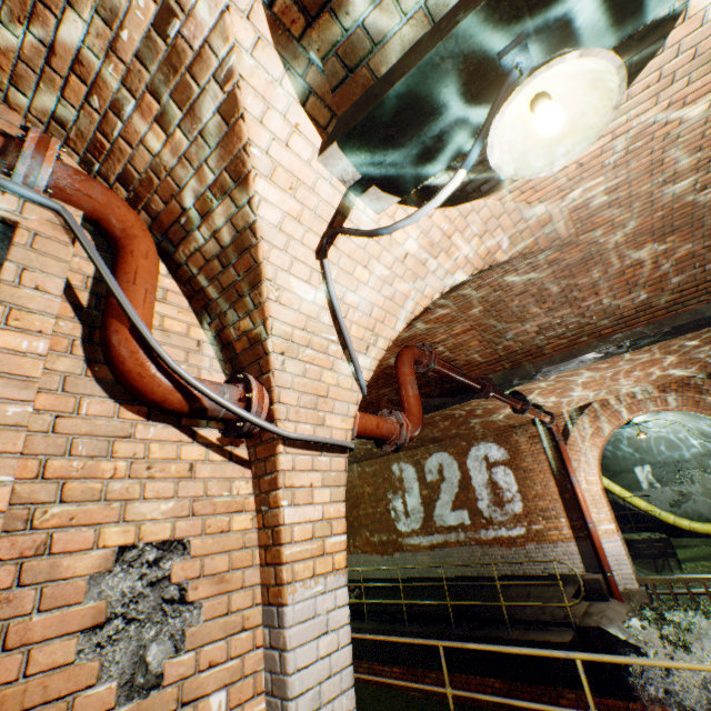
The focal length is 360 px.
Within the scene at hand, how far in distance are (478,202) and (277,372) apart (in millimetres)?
1993

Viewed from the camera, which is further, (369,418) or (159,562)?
(369,418)

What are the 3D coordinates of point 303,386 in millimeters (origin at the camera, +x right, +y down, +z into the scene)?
(-322, 190, 2215)

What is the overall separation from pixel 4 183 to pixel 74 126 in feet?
1.95

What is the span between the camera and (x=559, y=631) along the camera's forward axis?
7.10m

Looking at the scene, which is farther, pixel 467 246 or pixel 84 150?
pixel 467 246

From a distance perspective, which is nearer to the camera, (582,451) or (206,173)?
(206,173)

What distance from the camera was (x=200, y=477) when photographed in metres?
1.90

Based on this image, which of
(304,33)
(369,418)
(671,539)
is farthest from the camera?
(671,539)

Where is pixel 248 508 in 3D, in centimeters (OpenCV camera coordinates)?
(-62, 88, 204)

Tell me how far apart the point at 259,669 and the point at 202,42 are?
291 cm

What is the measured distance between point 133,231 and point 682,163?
403cm

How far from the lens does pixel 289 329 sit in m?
2.12

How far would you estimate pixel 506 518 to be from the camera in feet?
32.2

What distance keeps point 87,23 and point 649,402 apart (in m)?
11.0

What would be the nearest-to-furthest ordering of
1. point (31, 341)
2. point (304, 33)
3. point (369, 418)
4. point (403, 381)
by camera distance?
1. point (31, 341)
2. point (304, 33)
3. point (369, 418)
4. point (403, 381)

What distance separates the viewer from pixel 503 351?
18.0ft

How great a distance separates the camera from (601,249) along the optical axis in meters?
3.76

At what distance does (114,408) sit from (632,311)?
5705 millimetres

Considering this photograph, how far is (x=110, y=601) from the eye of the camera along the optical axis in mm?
1438

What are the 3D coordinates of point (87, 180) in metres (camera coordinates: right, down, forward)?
(-1.35, -0.88, 1.79)

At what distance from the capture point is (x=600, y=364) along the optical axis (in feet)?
24.2

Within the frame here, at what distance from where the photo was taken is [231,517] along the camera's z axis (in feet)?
6.39
